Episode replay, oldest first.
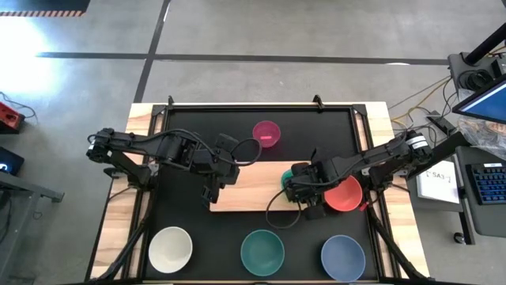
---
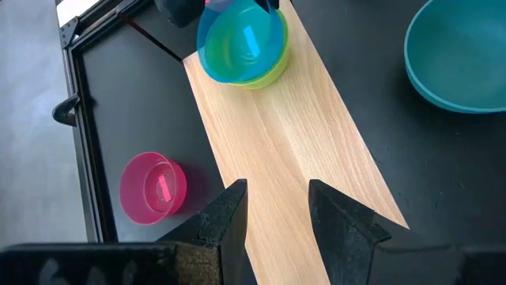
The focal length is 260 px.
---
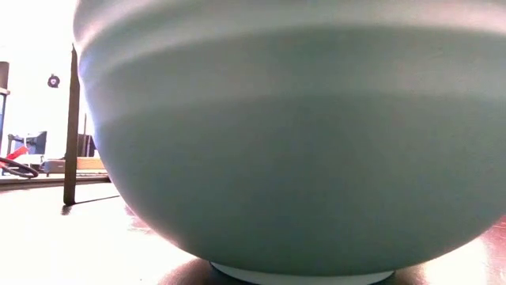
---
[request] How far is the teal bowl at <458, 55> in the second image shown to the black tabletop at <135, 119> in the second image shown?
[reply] 537 mm.
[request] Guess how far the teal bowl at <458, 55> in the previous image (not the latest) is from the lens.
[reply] 324 mm.
